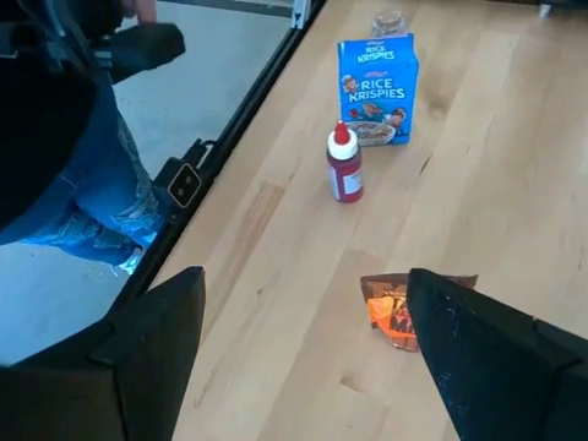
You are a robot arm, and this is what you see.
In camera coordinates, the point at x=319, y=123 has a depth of 51.6 centimeters.
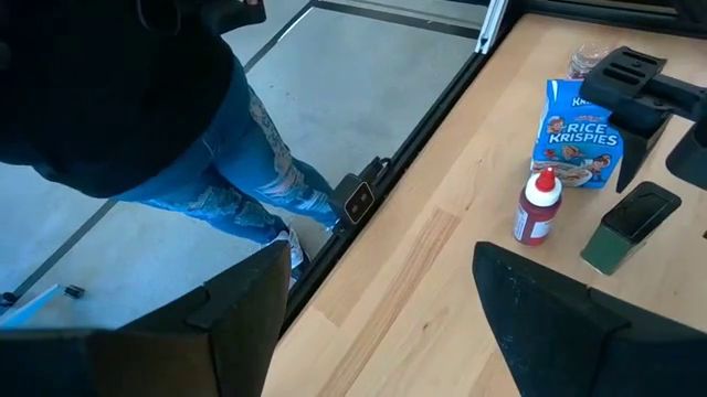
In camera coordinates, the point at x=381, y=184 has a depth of 46.8 centimeters.
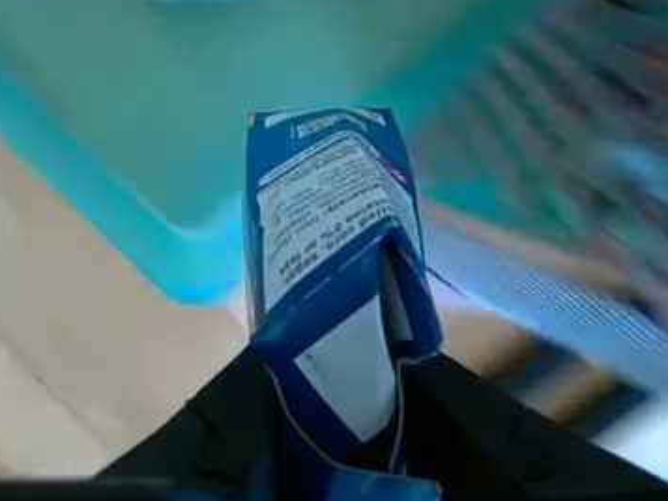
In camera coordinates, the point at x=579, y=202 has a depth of 18.4 centimeters.
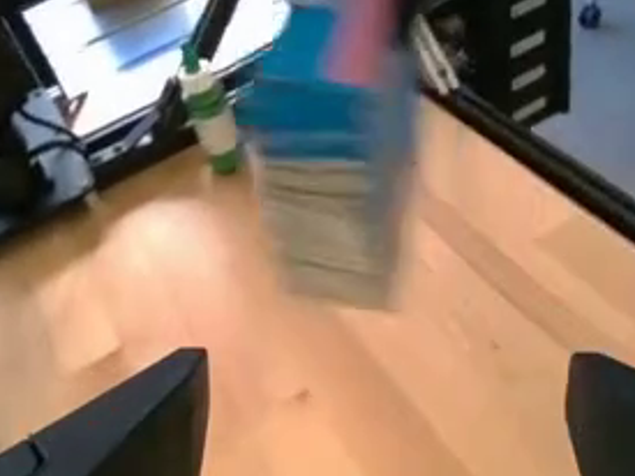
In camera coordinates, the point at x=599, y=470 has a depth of 9.5 centimeters.
